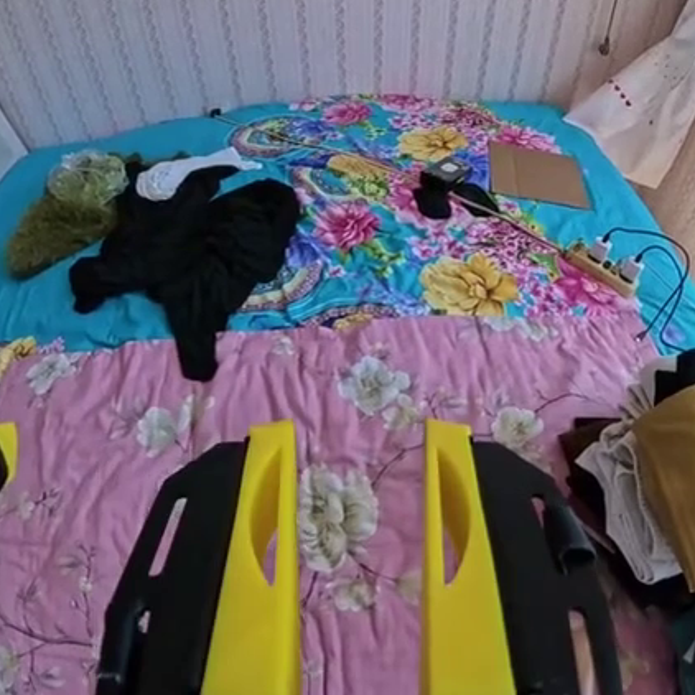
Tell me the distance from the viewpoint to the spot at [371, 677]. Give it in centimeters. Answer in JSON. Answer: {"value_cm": 50.6}
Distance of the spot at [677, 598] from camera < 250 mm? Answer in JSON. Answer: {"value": false}
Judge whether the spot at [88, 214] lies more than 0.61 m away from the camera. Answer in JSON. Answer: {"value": true}
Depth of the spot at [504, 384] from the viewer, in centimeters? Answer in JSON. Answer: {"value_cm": 78.1}
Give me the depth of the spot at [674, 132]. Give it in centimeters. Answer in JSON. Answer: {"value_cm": 134.8}
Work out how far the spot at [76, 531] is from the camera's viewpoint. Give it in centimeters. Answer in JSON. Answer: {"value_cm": 63.9}
